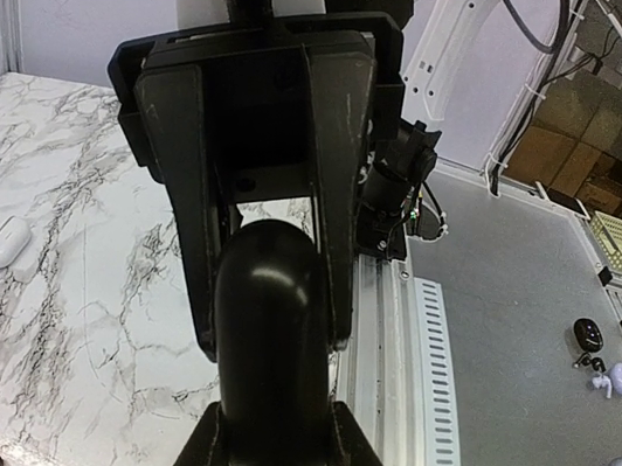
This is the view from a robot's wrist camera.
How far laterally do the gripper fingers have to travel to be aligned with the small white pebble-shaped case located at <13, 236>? Left by 27 cm
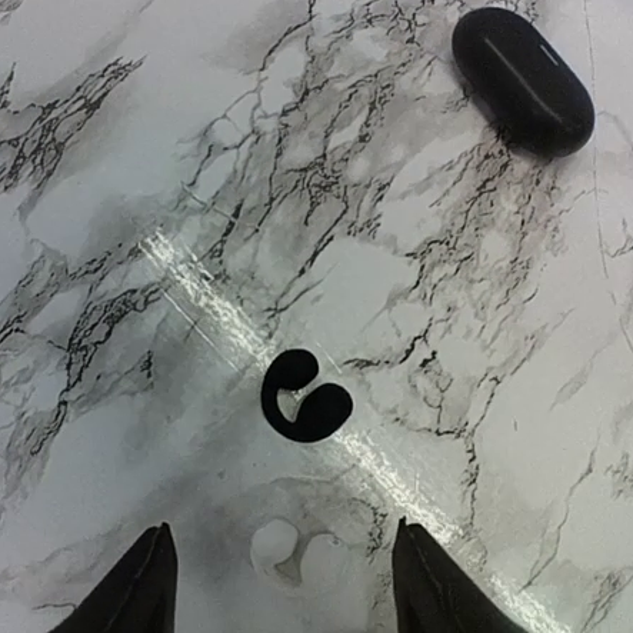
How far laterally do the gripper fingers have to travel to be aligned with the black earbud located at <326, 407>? Right by 1 cm
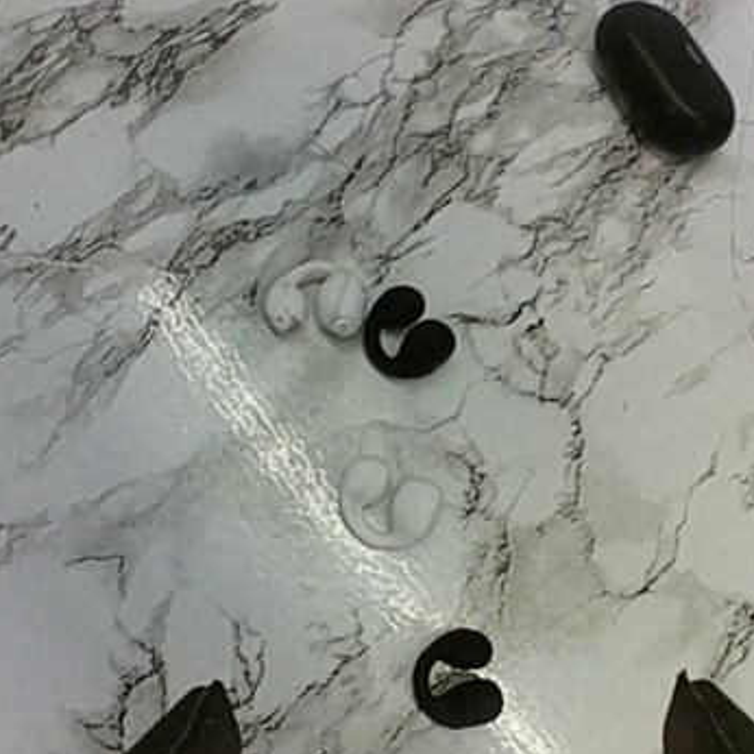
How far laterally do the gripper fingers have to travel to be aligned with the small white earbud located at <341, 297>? Left by 3 cm
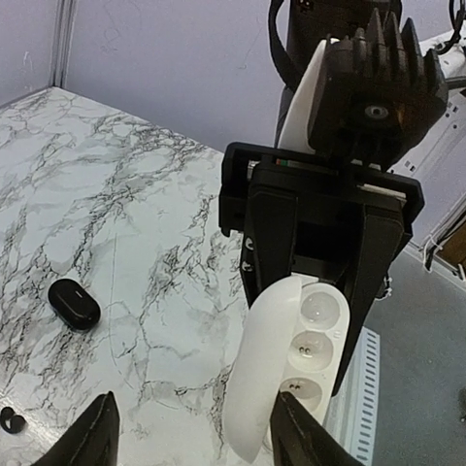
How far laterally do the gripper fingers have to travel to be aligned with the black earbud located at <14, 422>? Left by 16 cm
